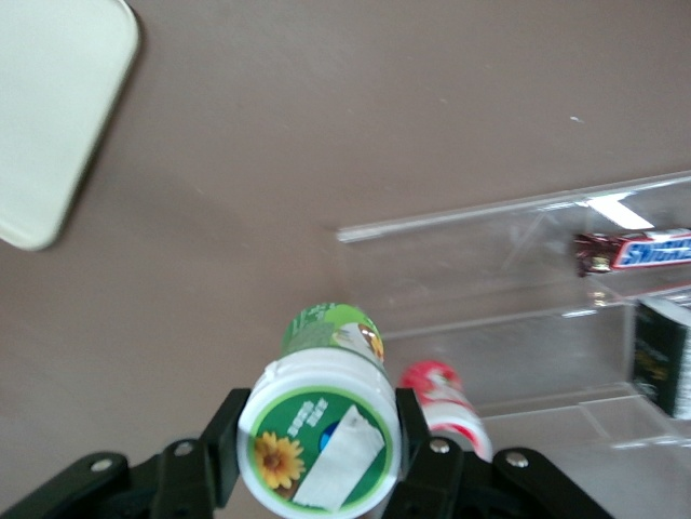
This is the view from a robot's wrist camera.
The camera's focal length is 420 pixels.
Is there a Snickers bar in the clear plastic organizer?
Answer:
Yes, a Snickers bar is in the clear organizer.
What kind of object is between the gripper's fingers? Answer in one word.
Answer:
Container
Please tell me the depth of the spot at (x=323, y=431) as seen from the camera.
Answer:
13.0 centimetres
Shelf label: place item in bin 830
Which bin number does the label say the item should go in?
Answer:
Bin 830
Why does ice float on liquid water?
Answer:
Ice floats because it is less dense than liquid water.
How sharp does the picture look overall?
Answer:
The picture is a little soft and grainy, so fine print is hard to read.
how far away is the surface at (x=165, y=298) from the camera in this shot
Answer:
44.2 centimetres
